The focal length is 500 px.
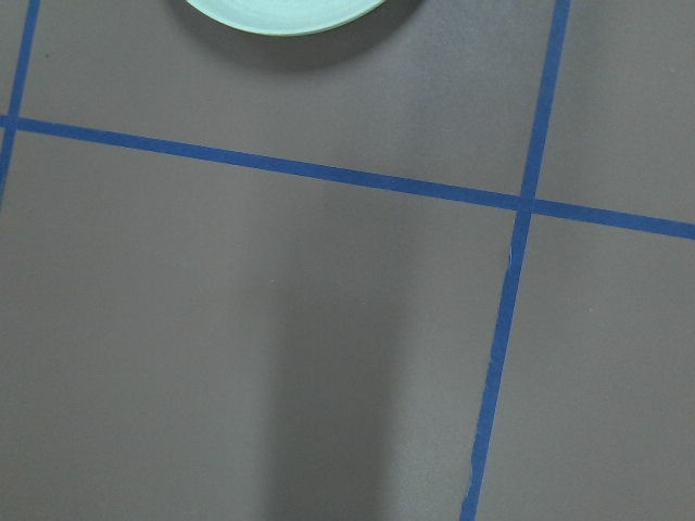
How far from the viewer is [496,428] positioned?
0.349 m

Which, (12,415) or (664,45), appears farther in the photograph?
(12,415)

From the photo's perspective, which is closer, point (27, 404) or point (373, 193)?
point (373, 193)

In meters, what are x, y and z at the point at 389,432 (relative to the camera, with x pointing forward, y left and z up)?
(0.359, -0.030, -0.125)

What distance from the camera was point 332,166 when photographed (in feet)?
1.207

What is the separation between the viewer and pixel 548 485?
1.127 ft

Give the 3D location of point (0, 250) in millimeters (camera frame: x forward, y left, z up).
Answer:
(405, 282, 7)

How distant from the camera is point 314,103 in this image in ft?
1.214

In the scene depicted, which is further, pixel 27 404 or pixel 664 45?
pixel 27 404

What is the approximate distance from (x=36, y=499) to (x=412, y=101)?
42.6cm

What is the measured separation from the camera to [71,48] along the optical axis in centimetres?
39.9

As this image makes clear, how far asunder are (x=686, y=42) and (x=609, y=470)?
0.294m

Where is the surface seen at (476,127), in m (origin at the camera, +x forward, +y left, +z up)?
(0.354, -0.091, 0.093)

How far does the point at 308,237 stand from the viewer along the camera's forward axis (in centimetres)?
37.0

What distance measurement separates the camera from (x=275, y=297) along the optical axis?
0.373 metres

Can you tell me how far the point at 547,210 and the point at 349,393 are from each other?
0.191m

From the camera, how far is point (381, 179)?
36.3 centimetres

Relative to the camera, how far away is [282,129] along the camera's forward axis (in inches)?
14.70

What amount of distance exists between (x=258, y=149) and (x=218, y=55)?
3.11 inches

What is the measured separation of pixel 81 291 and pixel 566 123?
1.255 feet

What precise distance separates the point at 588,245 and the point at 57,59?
0.429 m
